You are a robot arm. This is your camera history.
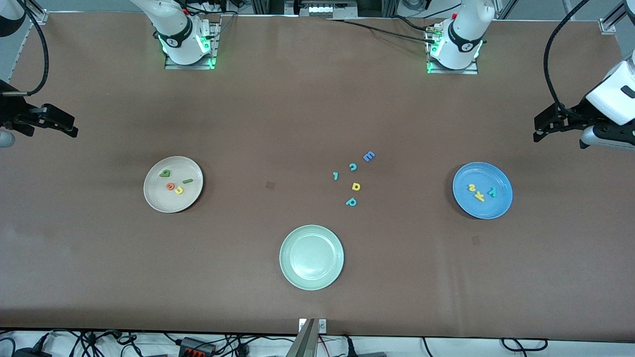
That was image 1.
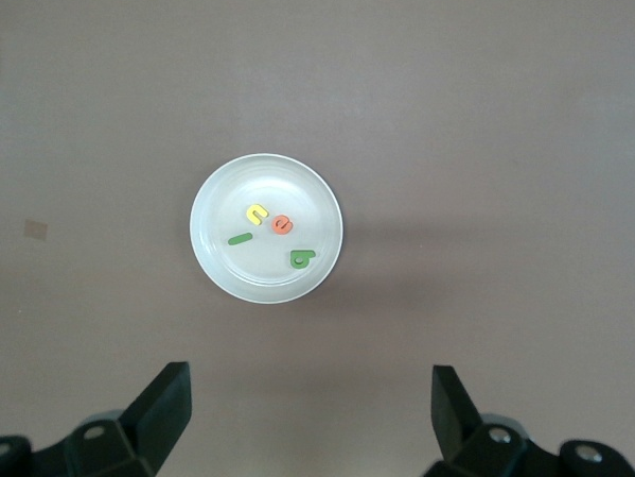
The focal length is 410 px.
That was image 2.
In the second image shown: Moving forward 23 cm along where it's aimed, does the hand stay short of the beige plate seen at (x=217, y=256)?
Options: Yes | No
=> Yes
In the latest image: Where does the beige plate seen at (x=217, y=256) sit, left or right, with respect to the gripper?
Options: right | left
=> left
